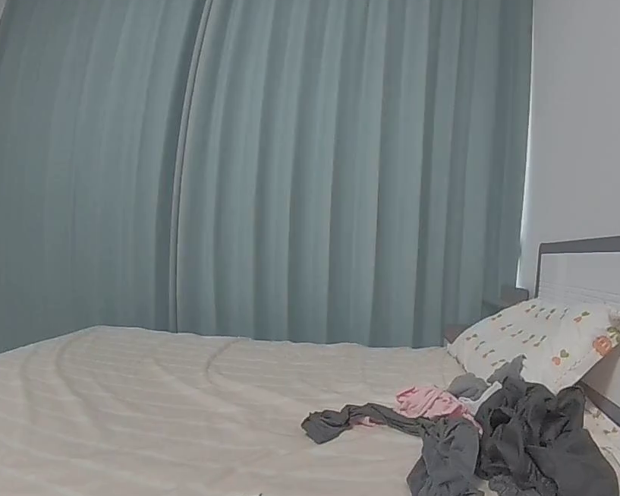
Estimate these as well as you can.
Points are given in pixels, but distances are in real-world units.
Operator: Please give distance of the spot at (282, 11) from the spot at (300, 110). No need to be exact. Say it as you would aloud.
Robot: two feet
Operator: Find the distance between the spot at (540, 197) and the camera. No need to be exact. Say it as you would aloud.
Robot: five feet
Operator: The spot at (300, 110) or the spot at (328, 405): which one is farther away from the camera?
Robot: the spot at (300, 110)
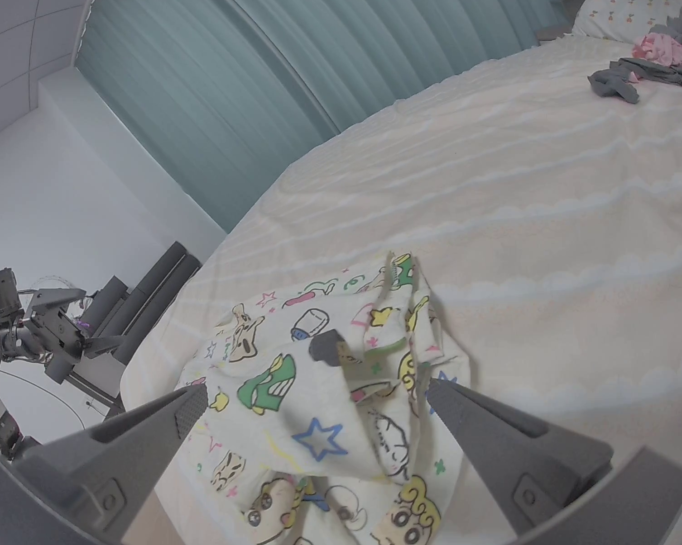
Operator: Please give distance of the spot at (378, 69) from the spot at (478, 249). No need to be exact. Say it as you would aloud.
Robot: five feet
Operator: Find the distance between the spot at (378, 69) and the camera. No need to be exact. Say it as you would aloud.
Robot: three feet
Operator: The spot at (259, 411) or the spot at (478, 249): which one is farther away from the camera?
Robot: the spot at (478, 249)
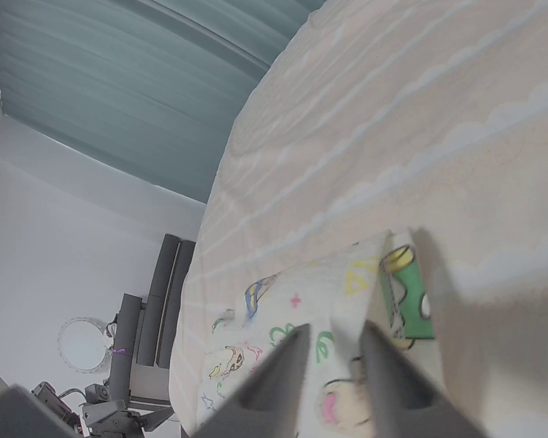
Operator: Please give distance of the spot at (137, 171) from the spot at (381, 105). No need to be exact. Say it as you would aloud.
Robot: eight feet
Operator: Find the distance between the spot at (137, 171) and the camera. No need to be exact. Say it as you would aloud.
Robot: seven feet
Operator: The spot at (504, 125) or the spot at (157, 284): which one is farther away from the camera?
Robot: the spot at (157, 284)
